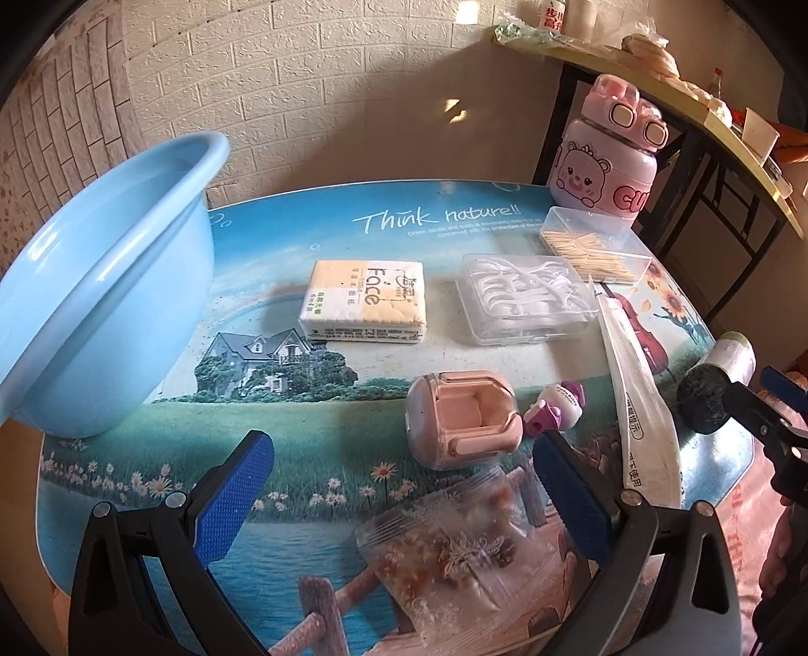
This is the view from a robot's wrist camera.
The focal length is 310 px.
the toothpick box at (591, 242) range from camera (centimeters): 22.1
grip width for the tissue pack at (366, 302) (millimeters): 61
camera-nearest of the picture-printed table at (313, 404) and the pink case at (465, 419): pink case
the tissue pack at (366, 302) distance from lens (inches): 6.0
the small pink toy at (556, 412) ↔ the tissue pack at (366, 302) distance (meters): 0.104
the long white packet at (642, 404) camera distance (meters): 0.131
